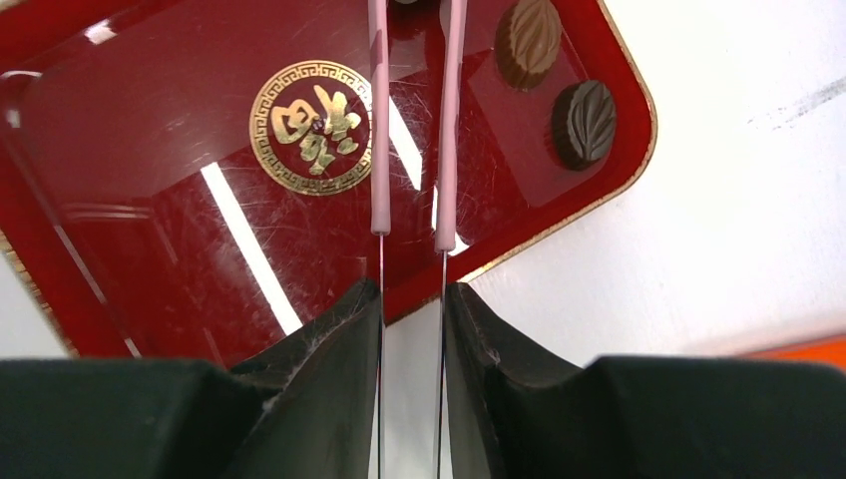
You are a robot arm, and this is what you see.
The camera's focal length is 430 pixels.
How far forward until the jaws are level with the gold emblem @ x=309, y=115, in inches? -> ~2.7 in
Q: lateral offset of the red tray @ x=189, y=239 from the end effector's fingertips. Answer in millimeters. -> Left by 91 mm
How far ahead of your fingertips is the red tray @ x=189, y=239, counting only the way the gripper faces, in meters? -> ~0.029 m
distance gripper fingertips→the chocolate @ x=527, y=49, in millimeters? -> ~104 mm
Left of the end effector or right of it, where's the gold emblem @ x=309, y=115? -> Left
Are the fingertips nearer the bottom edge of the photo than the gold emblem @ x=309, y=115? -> Yes
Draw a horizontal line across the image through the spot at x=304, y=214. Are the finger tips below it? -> Yes
